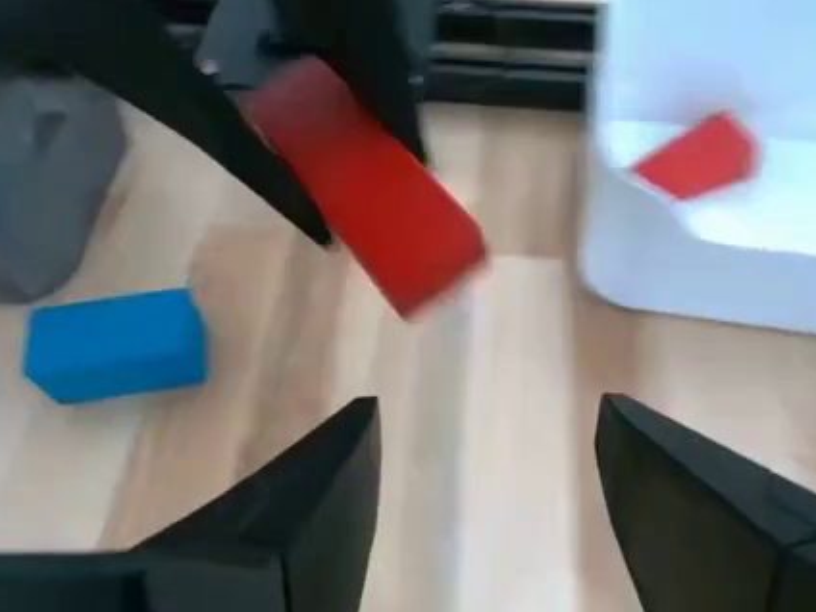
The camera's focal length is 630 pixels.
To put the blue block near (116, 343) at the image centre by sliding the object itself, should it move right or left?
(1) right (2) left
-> (1) right
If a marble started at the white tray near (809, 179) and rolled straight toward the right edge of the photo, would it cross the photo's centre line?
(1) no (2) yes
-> (1) no
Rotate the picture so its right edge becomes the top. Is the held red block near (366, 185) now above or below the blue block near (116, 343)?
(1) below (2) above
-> (2) above
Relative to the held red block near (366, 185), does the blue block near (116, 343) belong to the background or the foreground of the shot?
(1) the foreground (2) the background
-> (2) the background
